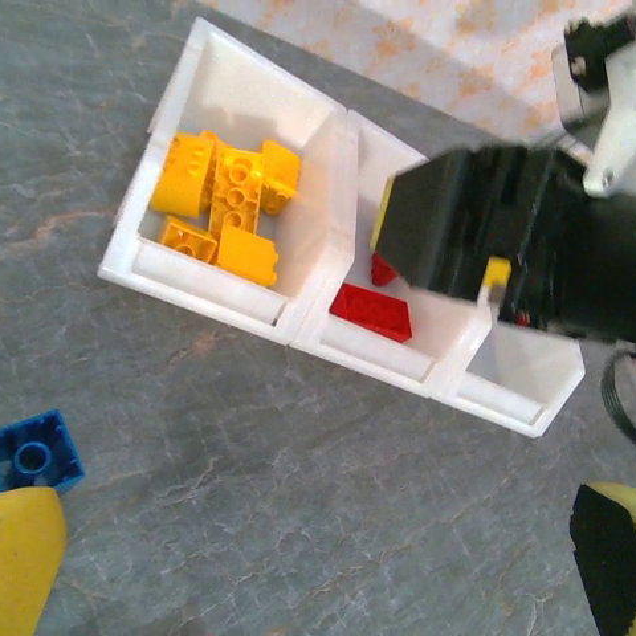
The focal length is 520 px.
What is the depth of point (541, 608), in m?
0.39
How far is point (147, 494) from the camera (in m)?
0.27
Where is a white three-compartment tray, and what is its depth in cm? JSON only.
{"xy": [513, 376], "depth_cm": 45.1}
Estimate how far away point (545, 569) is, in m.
0.41
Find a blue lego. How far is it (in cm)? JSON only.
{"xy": [32, 451], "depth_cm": 21.6}
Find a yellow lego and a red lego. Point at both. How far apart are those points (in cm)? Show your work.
Yellow lego: at (248, 255), depth ≈ 33.2 cm
Red lego: at (376, 312), depth ≈ 38.8 cm
Offset in the image plane ≈ 9.6 cm
Depth offset = 38.8 - 33.2 = 5.6 cm
Total distance = √(offset in the image plane² + depth offset²) = √(9.6² + 5.6²) = 11.1 cm
